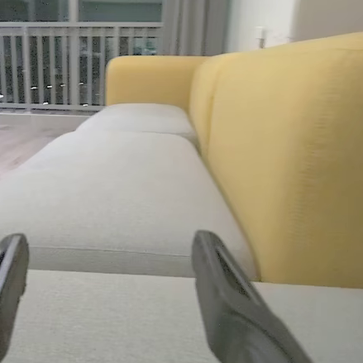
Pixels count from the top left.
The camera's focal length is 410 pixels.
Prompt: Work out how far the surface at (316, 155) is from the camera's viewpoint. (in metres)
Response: About 0.619 m.

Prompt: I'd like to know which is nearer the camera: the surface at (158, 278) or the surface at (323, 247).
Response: The surface at (158, 278).

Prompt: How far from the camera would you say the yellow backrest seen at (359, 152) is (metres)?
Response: About 0.606 m.

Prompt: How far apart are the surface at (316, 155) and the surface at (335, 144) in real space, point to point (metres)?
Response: About 0.027 m.

